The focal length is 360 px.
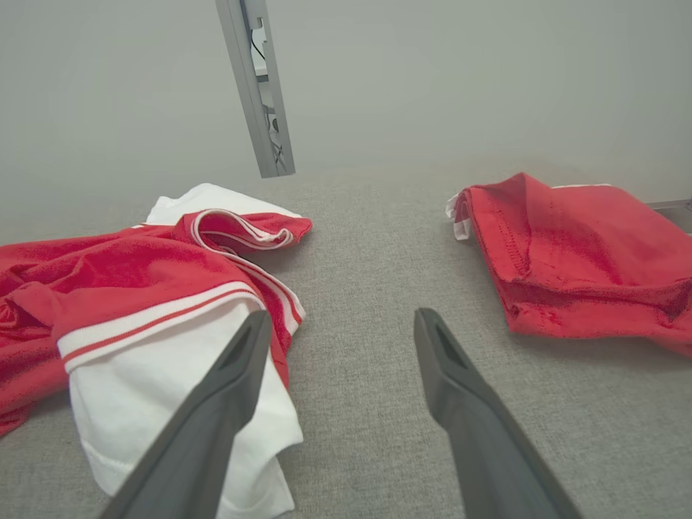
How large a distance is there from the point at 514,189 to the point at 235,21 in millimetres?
562

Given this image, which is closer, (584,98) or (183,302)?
(183,302)

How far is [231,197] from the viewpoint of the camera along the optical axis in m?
0.341

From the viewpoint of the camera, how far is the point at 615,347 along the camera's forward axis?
0.645 feet

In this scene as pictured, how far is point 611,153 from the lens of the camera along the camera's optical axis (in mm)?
773

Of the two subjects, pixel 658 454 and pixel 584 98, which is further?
pixel 584 98

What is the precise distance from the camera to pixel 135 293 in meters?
0.180

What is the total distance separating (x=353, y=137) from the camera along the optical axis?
0.711m

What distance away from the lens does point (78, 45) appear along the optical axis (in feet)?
1.846

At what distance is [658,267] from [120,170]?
2.623ft

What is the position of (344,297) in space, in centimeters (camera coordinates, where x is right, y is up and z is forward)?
(-0.2, -2.6, 23.7)

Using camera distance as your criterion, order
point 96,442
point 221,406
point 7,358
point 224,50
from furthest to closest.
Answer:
1. point 224,50
2. point 7,358
3. point 96,442
4. point 221,406

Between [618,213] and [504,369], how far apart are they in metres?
0.162

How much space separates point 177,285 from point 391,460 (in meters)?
0.134

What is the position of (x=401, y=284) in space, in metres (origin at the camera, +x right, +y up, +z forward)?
(0.038, -0.017, 0.245)

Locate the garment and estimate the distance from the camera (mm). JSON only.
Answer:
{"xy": [19, 303], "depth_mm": 176}

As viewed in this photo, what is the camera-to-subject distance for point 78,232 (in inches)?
13.51

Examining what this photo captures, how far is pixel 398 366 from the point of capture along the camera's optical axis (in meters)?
0.194
